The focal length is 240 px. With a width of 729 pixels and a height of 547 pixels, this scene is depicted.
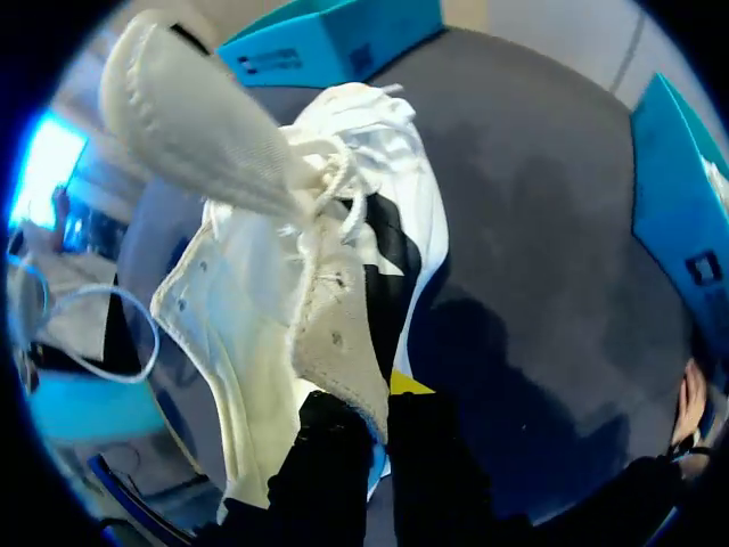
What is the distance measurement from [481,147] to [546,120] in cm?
12.0

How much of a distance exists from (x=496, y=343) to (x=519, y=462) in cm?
12.9

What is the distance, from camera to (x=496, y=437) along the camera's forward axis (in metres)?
0.162

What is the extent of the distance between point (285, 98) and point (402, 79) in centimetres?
20.2

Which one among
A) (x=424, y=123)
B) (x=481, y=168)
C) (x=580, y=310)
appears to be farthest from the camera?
(x=424, y=123)

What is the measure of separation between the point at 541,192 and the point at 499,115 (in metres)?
0.113

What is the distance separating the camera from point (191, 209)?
0.303 meters

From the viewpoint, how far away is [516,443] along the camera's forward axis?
0.510ft

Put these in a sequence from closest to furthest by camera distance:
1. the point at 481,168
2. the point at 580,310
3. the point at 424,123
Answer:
1. the point at 580,310
2. the point at 481,168
3. the point at 424,123

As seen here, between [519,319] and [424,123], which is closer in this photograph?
[519,319]

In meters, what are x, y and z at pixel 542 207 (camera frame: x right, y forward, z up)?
(0.156, 0.185, 0.070)

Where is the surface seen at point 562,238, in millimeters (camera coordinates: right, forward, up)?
(171, 177, 39)

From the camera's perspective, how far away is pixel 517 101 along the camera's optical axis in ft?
0.685

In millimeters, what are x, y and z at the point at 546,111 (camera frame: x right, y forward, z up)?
(217, 198, 222)

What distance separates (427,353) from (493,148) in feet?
0.709

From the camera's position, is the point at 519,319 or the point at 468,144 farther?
the point at 468,144

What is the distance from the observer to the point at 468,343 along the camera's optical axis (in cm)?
18.4

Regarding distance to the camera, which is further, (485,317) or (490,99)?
(490,99)

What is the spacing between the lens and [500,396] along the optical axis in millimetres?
169

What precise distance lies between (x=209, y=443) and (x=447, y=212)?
0.443 metres

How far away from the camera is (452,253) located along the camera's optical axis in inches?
7.84

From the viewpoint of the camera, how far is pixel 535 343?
6.67 inches

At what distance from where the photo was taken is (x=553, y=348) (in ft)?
0.539
